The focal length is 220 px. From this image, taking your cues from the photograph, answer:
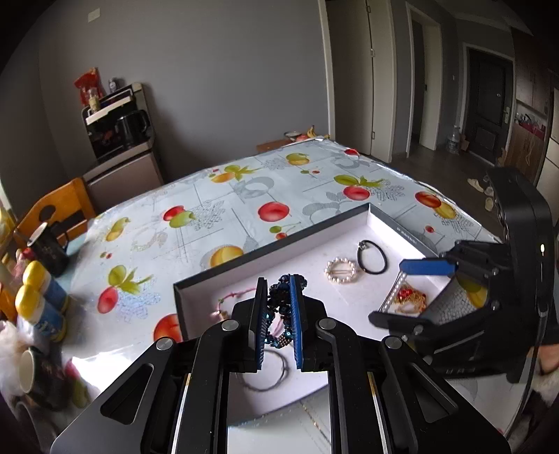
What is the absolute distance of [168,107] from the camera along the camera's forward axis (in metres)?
1.008

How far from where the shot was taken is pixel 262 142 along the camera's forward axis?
1.437 meters

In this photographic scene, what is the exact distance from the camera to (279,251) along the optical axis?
273mm

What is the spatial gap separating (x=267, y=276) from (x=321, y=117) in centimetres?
161.2

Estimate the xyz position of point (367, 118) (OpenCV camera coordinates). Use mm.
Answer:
(996, -1293, 2083)

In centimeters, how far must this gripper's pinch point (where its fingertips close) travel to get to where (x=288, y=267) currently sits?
14.8

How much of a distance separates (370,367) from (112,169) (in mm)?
1149

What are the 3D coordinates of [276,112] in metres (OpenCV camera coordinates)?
(-0.025, -0.826, 1.348)

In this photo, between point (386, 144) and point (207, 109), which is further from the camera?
point (386, 144)

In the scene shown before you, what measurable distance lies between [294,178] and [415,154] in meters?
2.714

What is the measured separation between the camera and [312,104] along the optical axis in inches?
56.02

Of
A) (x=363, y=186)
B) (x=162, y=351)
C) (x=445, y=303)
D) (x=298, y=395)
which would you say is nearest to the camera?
(x=162, y=351)

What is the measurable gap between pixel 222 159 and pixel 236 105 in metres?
0.383

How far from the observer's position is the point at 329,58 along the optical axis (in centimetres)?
121.3

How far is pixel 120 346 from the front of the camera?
0.199m

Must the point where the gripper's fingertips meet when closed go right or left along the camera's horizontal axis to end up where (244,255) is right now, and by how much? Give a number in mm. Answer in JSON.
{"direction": "left", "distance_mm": 43}

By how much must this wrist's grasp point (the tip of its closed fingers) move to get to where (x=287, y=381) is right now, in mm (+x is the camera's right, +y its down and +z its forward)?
(7, 110, 40)

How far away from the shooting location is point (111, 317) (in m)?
0.231

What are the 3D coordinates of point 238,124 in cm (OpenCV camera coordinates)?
(-27.7, -70.5, 128.0)

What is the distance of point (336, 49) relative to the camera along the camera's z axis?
4.946 feet

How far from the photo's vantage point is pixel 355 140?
2.248 meters

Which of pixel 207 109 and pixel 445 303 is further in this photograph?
pixel 207 109

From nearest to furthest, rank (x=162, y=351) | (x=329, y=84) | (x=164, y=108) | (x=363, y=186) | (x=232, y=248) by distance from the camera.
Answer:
1. (x=162, y=351)
2. (x=232, y=248)
3. (x=363, y=186)
4. (x=164, y=108)
5. (x=329, y=84)

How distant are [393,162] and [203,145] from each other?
6.600ft

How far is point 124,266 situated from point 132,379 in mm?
353

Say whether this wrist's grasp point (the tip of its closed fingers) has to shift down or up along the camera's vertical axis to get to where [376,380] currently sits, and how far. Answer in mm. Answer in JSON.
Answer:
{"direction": "down", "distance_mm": 20}
